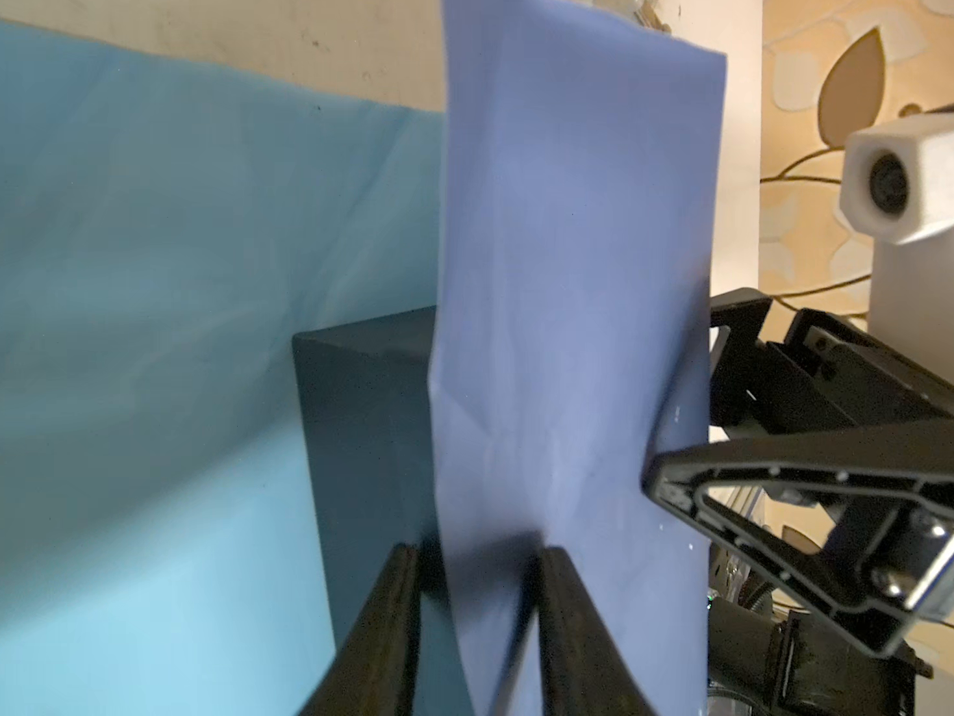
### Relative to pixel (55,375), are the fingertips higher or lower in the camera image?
Lower.

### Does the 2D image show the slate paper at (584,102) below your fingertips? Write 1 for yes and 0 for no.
0.

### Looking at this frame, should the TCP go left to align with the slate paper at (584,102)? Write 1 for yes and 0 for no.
0

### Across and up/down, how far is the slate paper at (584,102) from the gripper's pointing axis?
Right 0.8 inches, up 3.4 inches.

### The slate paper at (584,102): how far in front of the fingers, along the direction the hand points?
1.2 inches.

